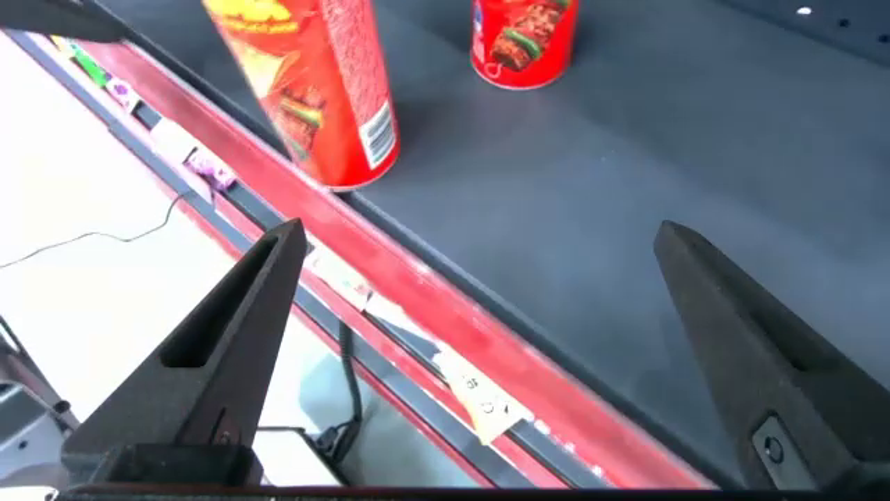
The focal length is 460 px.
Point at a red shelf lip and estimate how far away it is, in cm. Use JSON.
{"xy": [616, 447], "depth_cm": 20.7}
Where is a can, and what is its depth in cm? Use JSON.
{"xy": [303, 46], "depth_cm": 17.7}
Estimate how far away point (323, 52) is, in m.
0.183
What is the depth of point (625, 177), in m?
0.258
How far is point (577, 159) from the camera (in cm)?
26.6
